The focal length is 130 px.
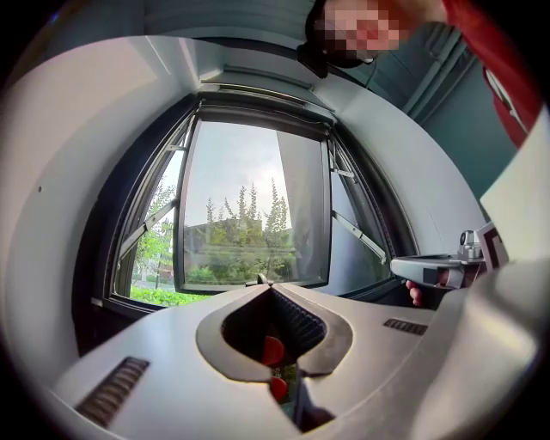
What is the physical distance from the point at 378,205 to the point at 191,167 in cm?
71.7

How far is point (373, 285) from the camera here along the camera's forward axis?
0.241 m

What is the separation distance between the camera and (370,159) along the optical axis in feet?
1.393

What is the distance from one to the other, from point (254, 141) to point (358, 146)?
47.2cm

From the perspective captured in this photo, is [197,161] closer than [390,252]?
No

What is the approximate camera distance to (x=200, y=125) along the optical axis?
0.479 metres

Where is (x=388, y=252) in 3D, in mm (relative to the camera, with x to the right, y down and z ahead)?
(340, 93, 302)

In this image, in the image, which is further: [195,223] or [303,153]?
[303,153]

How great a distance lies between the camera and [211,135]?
0.498 metres

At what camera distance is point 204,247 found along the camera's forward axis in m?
0.479

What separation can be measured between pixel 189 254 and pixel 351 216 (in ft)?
2.259

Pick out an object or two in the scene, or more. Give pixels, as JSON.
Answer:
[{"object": "pale bar", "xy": [258, 88]}]

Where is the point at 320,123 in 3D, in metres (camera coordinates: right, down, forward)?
(0.240, -0.498, 0.551)

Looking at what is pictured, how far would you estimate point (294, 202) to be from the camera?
59.5 cm

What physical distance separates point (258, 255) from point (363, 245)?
1.419 feet

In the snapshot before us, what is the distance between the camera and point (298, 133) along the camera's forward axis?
1.973ft

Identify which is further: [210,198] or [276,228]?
[276,228]

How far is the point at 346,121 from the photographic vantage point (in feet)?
1.776
